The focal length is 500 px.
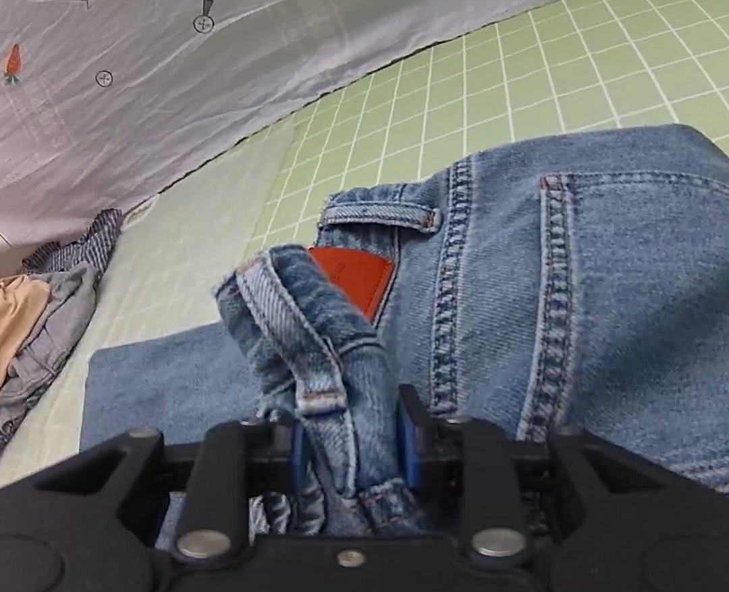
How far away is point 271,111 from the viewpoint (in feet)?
2.003

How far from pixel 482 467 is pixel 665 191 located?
15.1 centimetres

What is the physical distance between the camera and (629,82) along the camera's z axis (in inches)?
11.72

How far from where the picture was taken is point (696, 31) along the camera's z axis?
28.5 centimetres

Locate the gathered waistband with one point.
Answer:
(298, 318)

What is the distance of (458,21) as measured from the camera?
0.475 meters

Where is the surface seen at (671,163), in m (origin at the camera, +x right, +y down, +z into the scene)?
(0.128, -0.053, 0.176)

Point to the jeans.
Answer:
[649,318]

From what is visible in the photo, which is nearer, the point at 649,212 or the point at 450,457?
the point at 450,457

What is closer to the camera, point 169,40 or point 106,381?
point 106,381

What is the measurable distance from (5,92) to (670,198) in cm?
85.8

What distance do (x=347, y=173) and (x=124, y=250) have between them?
1.316ft

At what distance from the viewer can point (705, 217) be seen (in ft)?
0.516

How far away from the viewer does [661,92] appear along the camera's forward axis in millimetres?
274

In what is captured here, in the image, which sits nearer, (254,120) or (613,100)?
(613,100)

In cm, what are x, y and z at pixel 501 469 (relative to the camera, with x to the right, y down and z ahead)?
(2.3, 2.9, 7.8)

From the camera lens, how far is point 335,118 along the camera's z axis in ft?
1.667

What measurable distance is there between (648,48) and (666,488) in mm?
363

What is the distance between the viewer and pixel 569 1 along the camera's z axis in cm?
40.3
